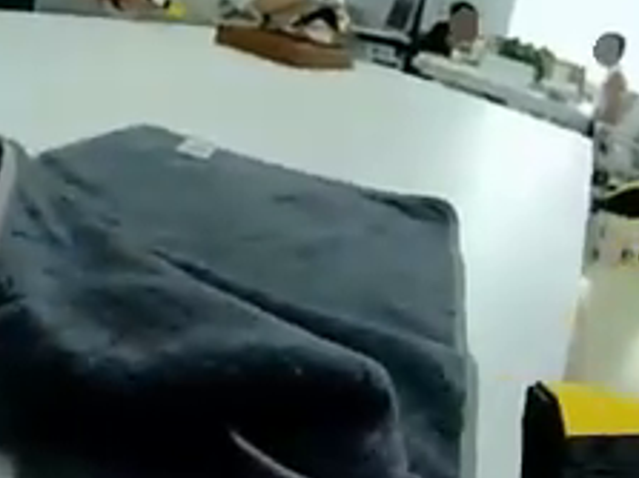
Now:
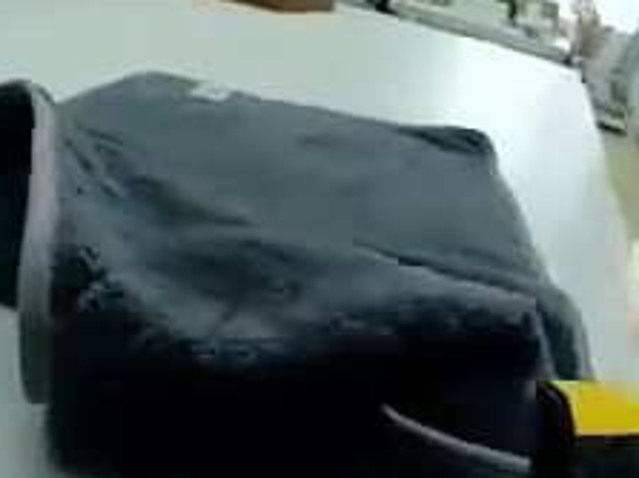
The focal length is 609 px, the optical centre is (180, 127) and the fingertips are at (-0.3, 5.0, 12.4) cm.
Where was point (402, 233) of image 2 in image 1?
[332, 292]
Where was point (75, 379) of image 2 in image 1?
[4, 380]
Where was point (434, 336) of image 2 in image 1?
[276, 380]
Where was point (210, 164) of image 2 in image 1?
[184, 217]
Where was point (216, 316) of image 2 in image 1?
[102, 341]
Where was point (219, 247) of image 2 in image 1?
[127, 290]
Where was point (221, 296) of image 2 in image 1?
[113, 327]
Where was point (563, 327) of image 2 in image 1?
[452, 391]
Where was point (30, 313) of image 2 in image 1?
out of view
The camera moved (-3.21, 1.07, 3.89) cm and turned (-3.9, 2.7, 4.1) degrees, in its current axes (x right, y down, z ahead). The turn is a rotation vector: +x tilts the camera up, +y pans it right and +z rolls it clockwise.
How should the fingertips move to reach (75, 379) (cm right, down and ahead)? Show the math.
Same point in image 1: (4, 380)
Lens distortion: too large to triangulate
Estimated depth ~ 14.1 cm
Right of the camera ~ -2.6 cm
Down from the camera ~ 6.3 cm
From the fingertips = (right, down, depth) - fingertips = (-2.6, 6.3, 14.1) - (-0.3, 5.0, 12.4) = (-2.3, 1.3, 1.7) cm
Between the fingers? no
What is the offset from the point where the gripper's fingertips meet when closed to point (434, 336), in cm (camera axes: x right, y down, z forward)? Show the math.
Same point in image 1: (276, 380)
Lens distortion: too large to triangulate
Estimated depth ~ 14.9 cm
Right of the camera ~ 6.9 cm
Down from the camera ~ 5.7 cm
From the fingertips = (right, down, depth) - fingertips = (6.9, 5.7, 14.9) - (-0.3, 5.0, 12.4) = (7.2, 0.7, 2.5) cm
Between the fingers? no
